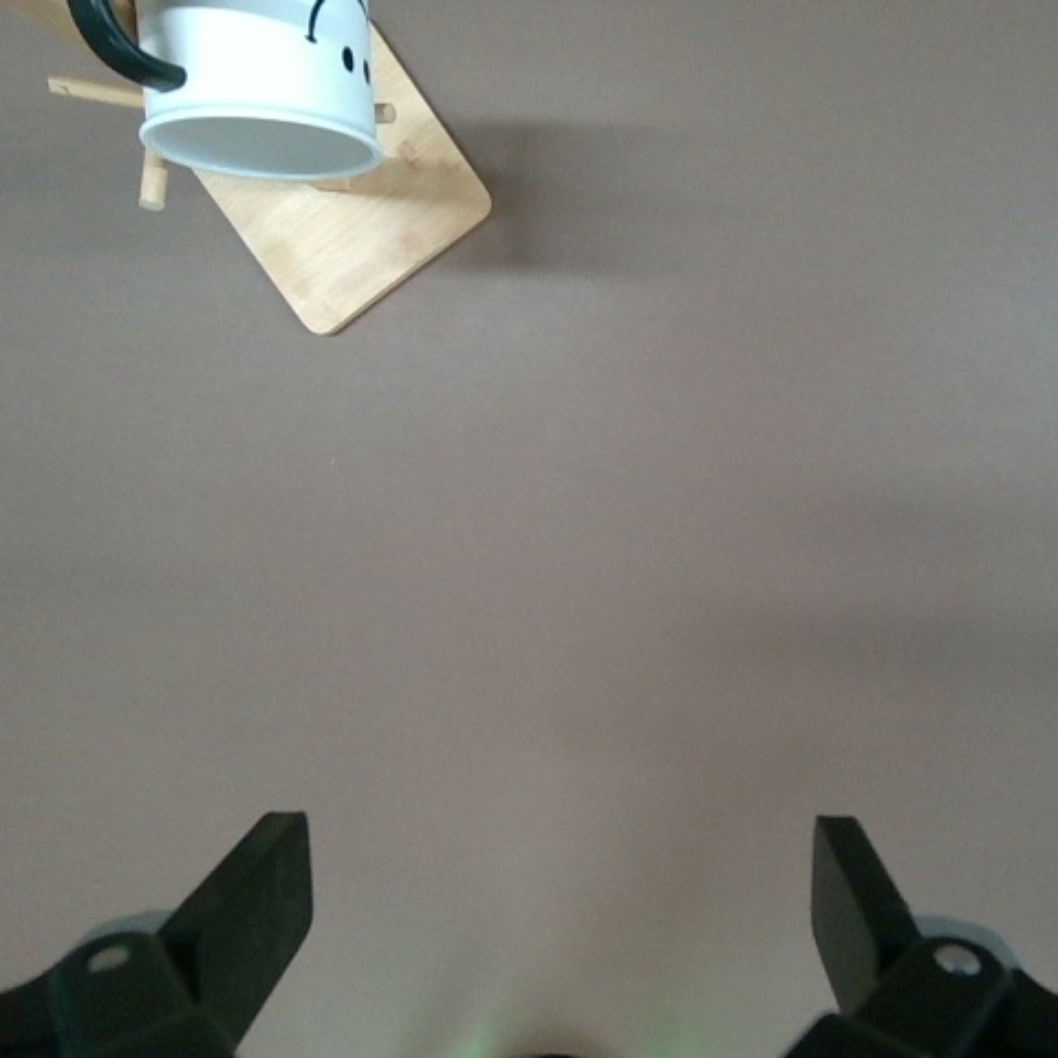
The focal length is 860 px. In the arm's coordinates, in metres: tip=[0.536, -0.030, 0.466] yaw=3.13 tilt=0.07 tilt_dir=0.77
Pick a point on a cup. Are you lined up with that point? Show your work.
Cup: pixel (258, 87)
Where the gripper would land: (635, 533)
Offset right in the image ≈ -0.128 m
Offset up in the image ≈ 0.209 m
Image right, in the arm's axes = (cos(yaw), sin(yaw)) = (cos(3.13), sin(3.13)) = (-1.000, 0.012)
Image up, in the arm's axes = (-sin(yaw), cos(yaw)) = (-0.012, -1.000)
Move = offset right × image right + offset up × image up = -0.128 × (-1.000, 0.012) + 0.209 × (-0.012, -1.000) = (0.125, -0.211) m
Goal = tip + move = (0.536, -0.030) + (0.125, -0.211) = (0.661, -0.241) m
Distance to move = √(0.125² + (-0.211)²) = 0.245 m
Lined up (within 0.02 m)? 0.245 ≥ 0.02, so no
